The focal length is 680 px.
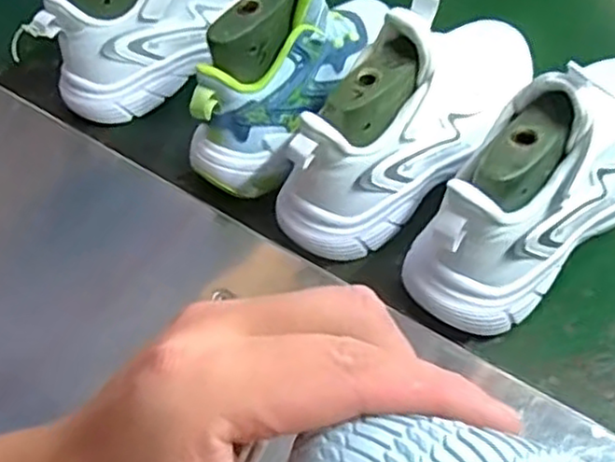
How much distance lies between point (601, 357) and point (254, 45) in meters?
0.316

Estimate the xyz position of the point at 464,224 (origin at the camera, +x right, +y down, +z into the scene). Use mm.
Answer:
(91, -4, 401)

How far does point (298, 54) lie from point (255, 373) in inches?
15.10

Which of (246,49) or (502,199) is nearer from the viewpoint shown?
(502,199)

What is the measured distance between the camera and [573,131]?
43.0 centimetres

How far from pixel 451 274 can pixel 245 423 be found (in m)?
0.306

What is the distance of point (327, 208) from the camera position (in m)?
0.486

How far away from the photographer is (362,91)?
0.450 meters

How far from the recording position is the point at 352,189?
47.0 cm

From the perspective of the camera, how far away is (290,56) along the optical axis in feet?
1.651

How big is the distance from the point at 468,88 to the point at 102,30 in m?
0.302

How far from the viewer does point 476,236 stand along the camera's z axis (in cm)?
41.3

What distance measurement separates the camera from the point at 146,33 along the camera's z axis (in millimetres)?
584

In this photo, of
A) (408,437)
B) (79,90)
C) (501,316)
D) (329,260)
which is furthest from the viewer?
(79,90)

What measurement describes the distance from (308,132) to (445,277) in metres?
0.128

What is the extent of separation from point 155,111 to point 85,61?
8.3 cm

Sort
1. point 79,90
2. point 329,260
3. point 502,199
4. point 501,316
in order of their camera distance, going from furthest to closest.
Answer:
1. point 79,90
2. point 329,260
3. point 501,316
4. point 502,199

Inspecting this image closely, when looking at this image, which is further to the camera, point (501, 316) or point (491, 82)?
point (491, 82)

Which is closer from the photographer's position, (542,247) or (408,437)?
(408,437)

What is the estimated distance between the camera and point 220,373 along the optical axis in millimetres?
157

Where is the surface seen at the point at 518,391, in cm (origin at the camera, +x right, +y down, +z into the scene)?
(12.4, 9.5, 41.4)

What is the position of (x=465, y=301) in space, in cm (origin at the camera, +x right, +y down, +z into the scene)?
(10.1, 4.5, 44.8)

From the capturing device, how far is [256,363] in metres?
0.160
